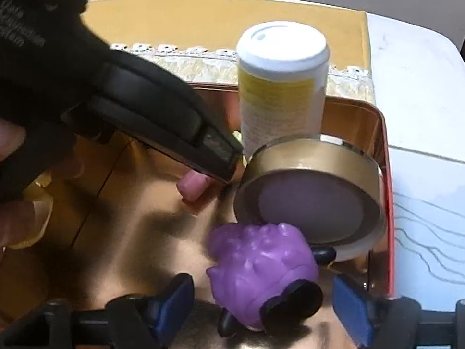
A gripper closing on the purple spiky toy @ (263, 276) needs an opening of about 5 cm.
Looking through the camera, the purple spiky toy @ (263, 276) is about 16 cm away.
